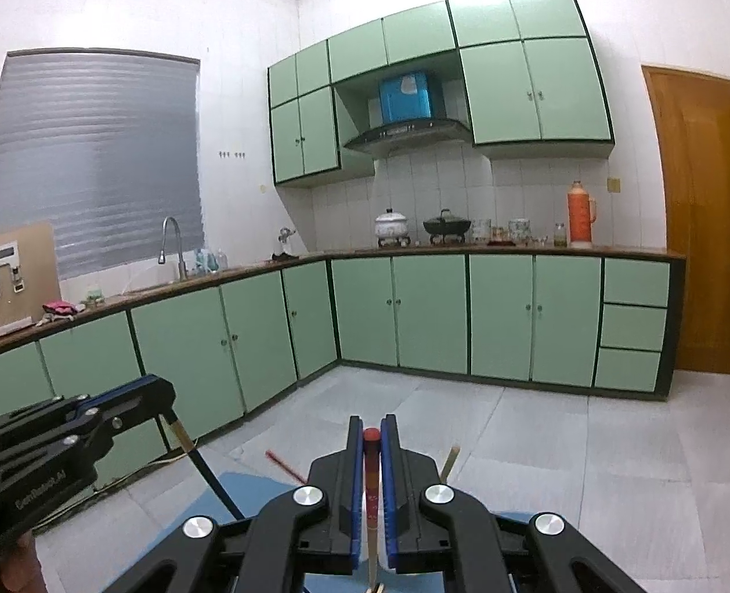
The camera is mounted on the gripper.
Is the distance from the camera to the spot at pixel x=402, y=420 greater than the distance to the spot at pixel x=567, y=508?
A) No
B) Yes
B
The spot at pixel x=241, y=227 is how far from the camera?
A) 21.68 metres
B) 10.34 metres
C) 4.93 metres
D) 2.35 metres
D
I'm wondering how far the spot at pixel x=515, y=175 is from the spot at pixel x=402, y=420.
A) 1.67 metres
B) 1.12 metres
A
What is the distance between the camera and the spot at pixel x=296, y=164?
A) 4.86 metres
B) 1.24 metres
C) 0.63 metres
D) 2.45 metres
D
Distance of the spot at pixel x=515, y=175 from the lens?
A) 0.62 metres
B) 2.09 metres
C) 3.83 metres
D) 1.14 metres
B
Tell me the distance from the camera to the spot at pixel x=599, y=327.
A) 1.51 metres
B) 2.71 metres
A
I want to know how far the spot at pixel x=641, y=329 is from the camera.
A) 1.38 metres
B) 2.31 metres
A
